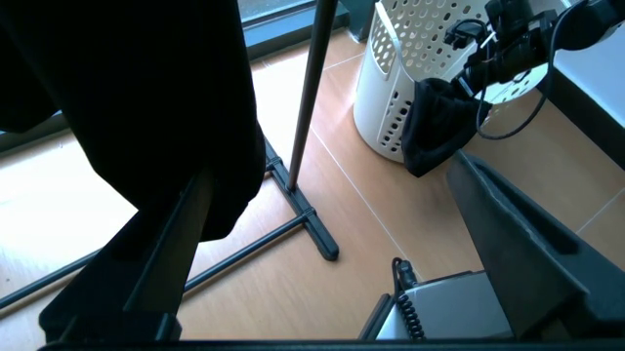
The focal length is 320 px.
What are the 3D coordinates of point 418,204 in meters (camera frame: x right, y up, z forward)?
(0.286, -0.075, 0.843)

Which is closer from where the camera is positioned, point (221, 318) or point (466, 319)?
point (466, 319)

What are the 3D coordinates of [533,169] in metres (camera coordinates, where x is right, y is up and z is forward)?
(0.642, 0.020, 0.907)

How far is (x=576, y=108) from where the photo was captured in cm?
103.6

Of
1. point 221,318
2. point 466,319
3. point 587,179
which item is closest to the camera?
point 466,319

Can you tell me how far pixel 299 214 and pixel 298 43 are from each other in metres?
0.622

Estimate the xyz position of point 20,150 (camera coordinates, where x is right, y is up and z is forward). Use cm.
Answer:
(-76.5, 6.7, 83.0)

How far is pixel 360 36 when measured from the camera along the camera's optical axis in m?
1.139

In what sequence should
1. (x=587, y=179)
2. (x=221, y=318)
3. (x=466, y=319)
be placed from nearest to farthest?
1. (x=466, y=319)
2. (x=221, y=318)
3. (x=587, y=179)

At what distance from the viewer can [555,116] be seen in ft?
3.421

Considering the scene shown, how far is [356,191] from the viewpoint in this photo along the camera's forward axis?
0.871m

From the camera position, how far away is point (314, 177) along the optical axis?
901 mm

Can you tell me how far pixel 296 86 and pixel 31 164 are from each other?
2.470ft

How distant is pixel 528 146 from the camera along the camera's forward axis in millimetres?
962

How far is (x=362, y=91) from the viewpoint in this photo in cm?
83.2

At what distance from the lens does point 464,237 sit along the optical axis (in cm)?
78.2

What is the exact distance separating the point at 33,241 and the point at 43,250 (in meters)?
0.035

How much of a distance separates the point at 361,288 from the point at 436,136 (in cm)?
36.2

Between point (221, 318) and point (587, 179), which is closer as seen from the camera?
point (221, 318)

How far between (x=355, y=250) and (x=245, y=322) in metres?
0.295

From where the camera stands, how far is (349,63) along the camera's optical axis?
1.199 meters

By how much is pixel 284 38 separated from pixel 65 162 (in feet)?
2.396
